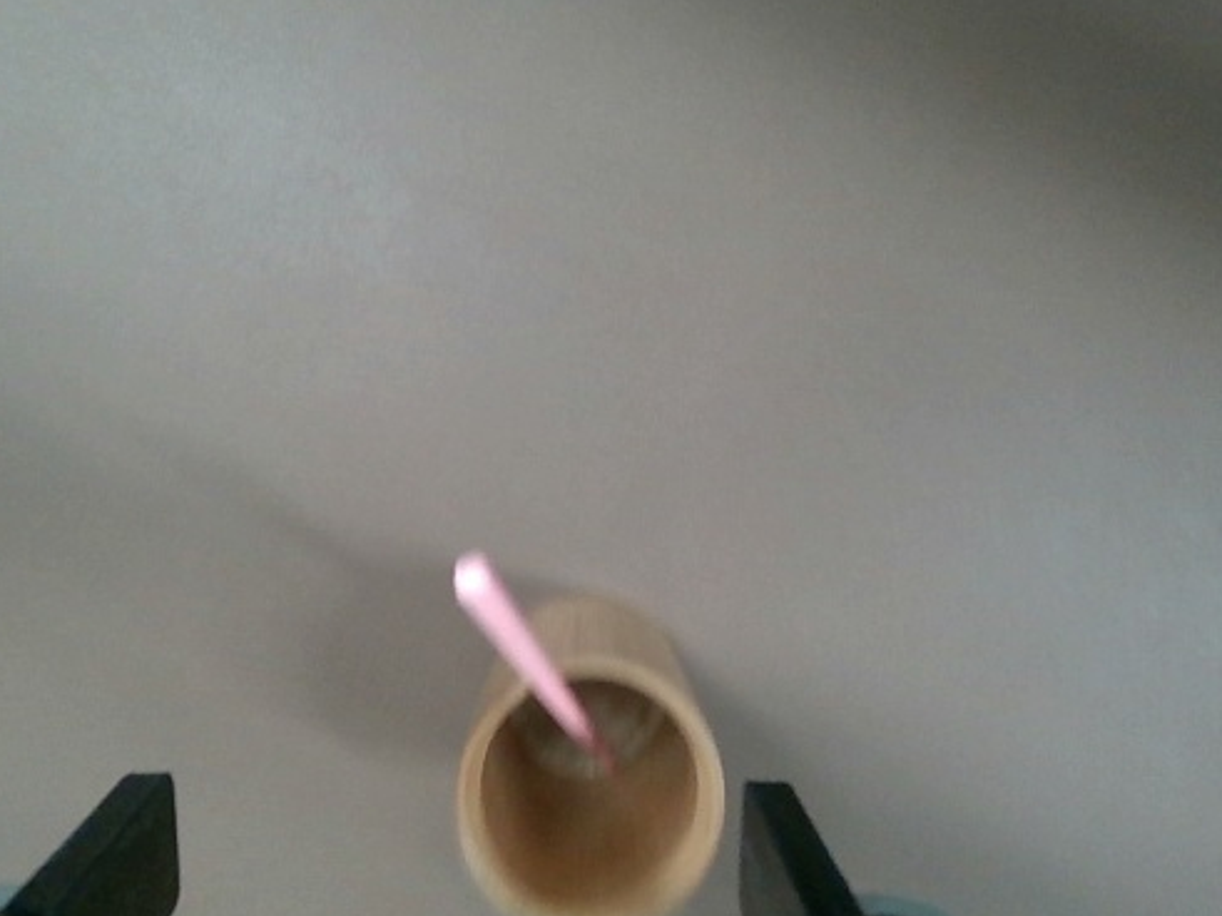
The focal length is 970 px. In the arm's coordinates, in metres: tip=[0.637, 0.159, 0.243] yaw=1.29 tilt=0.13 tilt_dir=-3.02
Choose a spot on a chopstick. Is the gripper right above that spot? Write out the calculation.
Chopstick: at (528, 650)
Spot straight below the gripper: (530, 594)
Error right in the image ≈ 0.006 m
Error up in the image ≈ 0.006 m (measured in the arm's xy plane; from this camera angle, the point appears below the landing spot)
Image right, in the arm's axes = (cos(yaw), sin(yaw)) = (cos(1.29), sin(1.29)) = (0.277, 0.961)
Image up, in the arm's axes = (-sin(yaw), cos(yaw)) = (-0.961, 0.277)
Move = error right × image right + error up × image up = 0.006 × (0.277, 0.961) + 0.006 × (-0.961, 0.277) = (-0.004, 0.007) m
Goal = tip + move = (0.637, 0.159) + (-0.004, 0.007) = (0.633, 0.166) m
Distance to move = √((-0.004)² + 0.007²) = 0.008 m
Lined up (within 0.02 m)? 0.008 < 0.02, so yes
